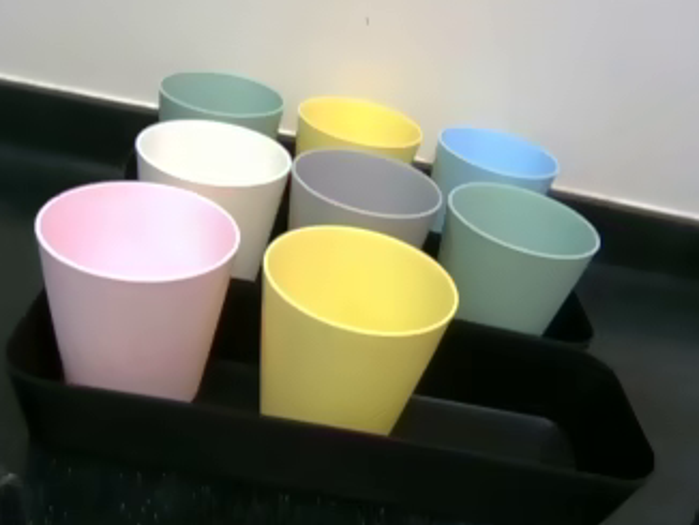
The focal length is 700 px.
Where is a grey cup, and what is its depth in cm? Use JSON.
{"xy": [380, 187], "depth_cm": 38.9}
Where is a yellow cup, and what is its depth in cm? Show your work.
Pixel: (361, 294)
Edge pixels: (336, 424), (369, 232)
Size in pixels = √((369 - 336)² + (424 - 232)²) = 195 px
Real size ≈ 8.4 cm
Distance from the camera = focal length × real size / size in pixels = 700 × 8.4 / 195 = 30.2 cm
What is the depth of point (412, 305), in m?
0.298
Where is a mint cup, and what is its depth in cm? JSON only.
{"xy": [545, 234], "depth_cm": 38.9}
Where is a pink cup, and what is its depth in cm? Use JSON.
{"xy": [136, 236], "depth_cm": 30.4}
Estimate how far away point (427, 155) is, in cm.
53.0
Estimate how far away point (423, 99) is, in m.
0.511
